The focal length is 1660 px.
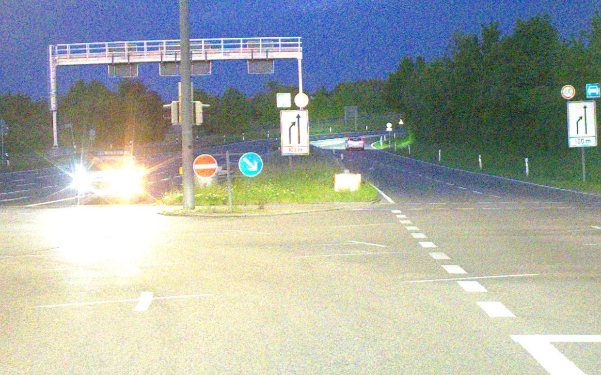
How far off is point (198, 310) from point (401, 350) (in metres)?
3.92

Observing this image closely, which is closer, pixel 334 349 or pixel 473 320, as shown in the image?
pixel 334 349

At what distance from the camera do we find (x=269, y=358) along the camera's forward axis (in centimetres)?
1267

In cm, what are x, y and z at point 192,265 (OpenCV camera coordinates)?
(-152, 110, 2349)

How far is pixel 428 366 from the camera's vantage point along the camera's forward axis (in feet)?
39.6

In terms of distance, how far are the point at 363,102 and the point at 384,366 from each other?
62556 mm

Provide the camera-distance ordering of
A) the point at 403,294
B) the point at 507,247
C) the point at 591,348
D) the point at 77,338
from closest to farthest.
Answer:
1. the point at 591,348
2. the point at 77,338
3. the point at 403,294
4. the point at 507,247

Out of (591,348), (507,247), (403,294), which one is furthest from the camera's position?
(507,247)

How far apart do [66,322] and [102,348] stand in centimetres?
209

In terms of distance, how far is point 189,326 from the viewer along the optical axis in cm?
1499

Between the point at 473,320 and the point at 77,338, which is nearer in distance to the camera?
the point at 77,338

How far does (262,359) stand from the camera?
41.0ft

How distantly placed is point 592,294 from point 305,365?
23.2 ft

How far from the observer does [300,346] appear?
43.8 ft

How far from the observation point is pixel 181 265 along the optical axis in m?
23.5

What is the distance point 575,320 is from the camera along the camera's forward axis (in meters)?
15.4

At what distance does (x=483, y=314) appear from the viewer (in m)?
16.0

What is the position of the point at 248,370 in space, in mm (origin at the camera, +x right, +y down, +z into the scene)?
(-366, 1295, 11842)

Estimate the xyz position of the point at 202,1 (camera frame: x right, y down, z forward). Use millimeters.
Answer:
(-2579, -4876, 43954)

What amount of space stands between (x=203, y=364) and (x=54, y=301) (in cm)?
563

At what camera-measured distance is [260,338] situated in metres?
14.1

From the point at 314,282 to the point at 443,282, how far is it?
1551mm
